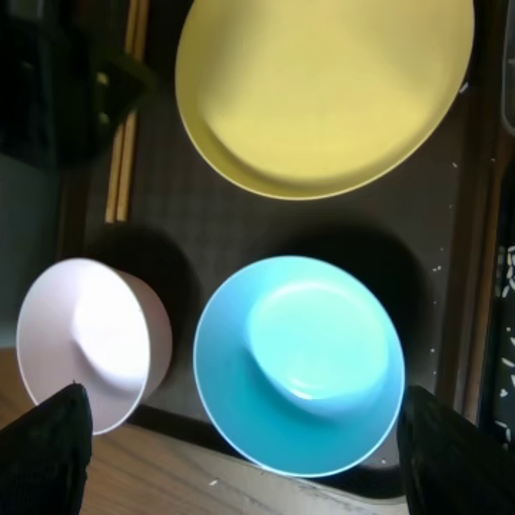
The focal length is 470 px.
Query: Facing the same way as the lens, would the white cup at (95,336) be off to your left or right?
Result: left
Query: If the white cup were dragged vertically to the bottom of the photo, would the bottom-right quarter contain it?
Result: no
